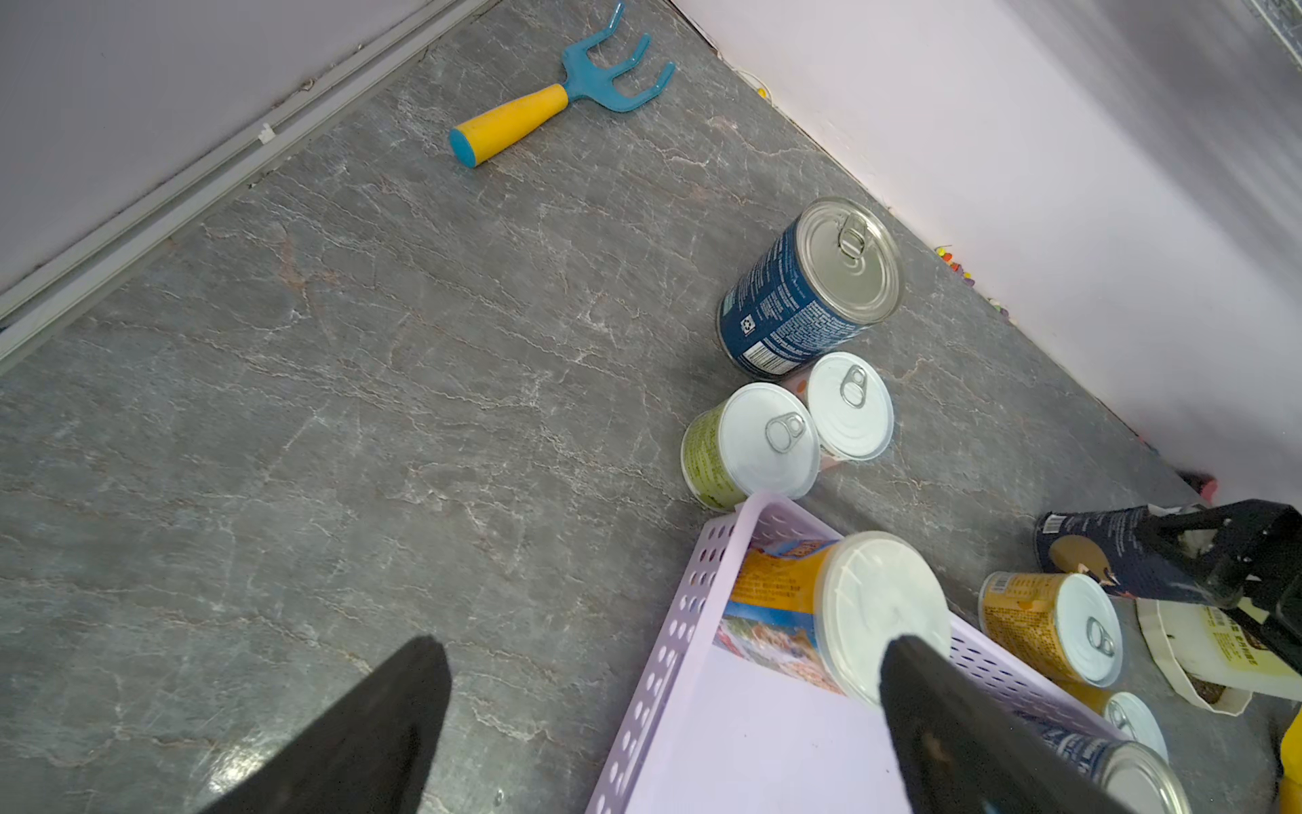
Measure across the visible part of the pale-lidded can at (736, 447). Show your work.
Actual span ≈ 9.3 cm
Edge pixels: (680, 458), (816, 432)
Span in the image = sqrt((816 - 680)^2 + (458 - 432)^2) = 138 px
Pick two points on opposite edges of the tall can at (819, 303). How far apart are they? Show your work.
Actual span ≈ 7.6 cm
Edge pixels: (767, 252), (853, 336)
Span in the image = sqrt((853 - 767)^2 + (336 - 252)^2) = 120 px
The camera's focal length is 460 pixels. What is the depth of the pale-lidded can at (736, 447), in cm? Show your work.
Depth = focal length * actual span / span in the image = 460 * 9.3 / 138 = 31.0 cm
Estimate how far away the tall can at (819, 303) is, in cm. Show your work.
Depth = focal length * actual span / span in the image = 460 * 7.6 / 120 = 29.1 cm
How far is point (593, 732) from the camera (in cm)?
27.0
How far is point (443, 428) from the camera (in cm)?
28.5
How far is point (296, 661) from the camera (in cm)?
23.3
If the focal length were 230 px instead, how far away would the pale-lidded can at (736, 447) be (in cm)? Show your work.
Depth = focal length * actual span / span in the image = 230 * 9.3 / 138 = 15.5 cm
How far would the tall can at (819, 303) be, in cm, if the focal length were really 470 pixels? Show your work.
Depth = focal length * actual span / span in the image = 470 * 7.6 / 120 = 29.8 cm
